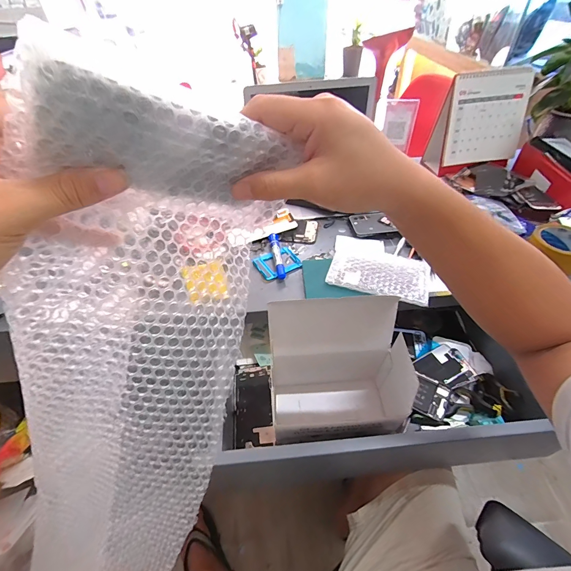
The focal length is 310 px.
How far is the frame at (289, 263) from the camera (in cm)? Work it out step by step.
Edges: (258, 271), (297, 256)
True size across the view: about 8.6 cm
Size in pixels = sqrt((297 - 258)^2 + (271 - 256)^2) = 42 px
Depth = focal length * true size / size in pixels = 310 * 8.6 / 42 = 63.5 cm
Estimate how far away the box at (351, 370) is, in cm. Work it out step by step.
Edges: (270, 377), (417, 377)
True size across the view: about 23.2 cm
Size in pixels = 417 - 270 = 147 px
Depth = focal length * true size / size in pixels = 310 * 23.2 / 147 = 48.9 cm
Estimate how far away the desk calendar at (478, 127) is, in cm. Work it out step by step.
Edges: (422, 163), (532, 69)
True size across the view: about 37.4 cm
Size in pixels = sqrt((532 - 422)^2 + (163 - 69)^2) = 145 px
Depth = focal length * true size / size in pixels = 310 * 37.4 / 145 = 80.0 cm
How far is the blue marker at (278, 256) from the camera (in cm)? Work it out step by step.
Edges: (272, 233), (282, 280)
True size across the view: about 9.7 cm
Size in pixels = sqrt((282 - 272)^2 + (280 - 233)^2) = 48 px
Depth = focal length * true size / size in pixels = 310 * 9.7 / 48 = 62.6 cm
